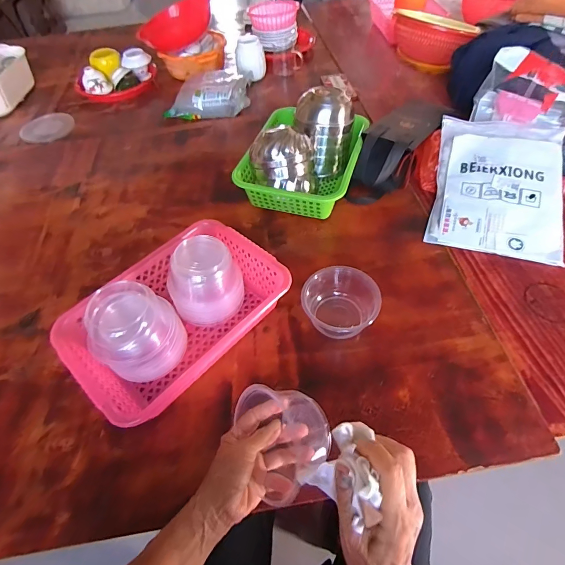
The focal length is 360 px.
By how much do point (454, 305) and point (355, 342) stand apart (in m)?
0.178

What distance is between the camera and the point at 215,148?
0.890 m

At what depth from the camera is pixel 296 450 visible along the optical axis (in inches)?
16.50

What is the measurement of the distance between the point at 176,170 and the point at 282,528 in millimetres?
888

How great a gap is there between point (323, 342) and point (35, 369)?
0.454 meters

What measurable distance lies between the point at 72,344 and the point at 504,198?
765 millimetres

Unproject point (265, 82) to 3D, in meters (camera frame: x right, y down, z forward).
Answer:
(-0.052, -0.625, 1.111)

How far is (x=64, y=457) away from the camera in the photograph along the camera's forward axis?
18.85 inches

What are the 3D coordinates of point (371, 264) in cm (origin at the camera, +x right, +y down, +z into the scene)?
(16.0, -3.3, 64.0)

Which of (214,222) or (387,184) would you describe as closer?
(214,222)

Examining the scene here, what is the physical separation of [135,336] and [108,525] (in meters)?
0.229

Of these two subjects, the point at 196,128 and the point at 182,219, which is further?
the point at 196,128

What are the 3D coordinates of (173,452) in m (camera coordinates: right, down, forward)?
(-0.145, 0.227, 0.474)

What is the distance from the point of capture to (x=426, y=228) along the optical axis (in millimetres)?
669

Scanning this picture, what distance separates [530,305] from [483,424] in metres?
0.220

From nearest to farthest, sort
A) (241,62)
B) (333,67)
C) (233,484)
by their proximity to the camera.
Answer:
(233,484)
(241,62)
(333,67)

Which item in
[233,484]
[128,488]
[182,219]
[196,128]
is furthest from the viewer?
[196,128]

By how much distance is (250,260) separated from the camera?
0.588m

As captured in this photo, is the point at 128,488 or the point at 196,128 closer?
the point at 128,488

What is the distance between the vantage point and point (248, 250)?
0.587m

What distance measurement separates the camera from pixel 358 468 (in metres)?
0.292

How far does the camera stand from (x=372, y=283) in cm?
51.6

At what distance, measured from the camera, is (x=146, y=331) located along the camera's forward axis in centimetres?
47.6
